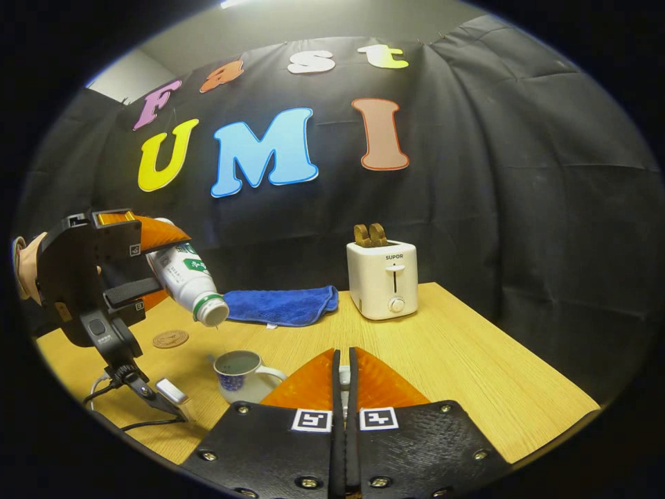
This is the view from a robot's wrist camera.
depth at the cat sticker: Cat sticker not found.
camera-to-surface at (260, 385) distance: 0.189m.
the surface at (306, 257) distance from the surface at (492, 258): 0.553m.
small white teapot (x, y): Not in frame.
pixel of the cloth: (281, 305)
